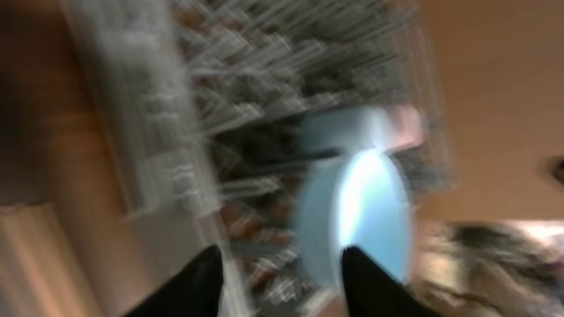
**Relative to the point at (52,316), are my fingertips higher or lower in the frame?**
In the frame, the fingertips appear higher than the point at (52,316).

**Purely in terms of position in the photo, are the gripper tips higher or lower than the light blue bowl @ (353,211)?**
The gripper tips are lower in the photo.

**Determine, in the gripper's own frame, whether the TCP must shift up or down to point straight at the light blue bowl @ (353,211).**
Move down.

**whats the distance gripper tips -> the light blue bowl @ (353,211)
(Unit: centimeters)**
The light blue bowl @ (353,211) is 18.3cm away.

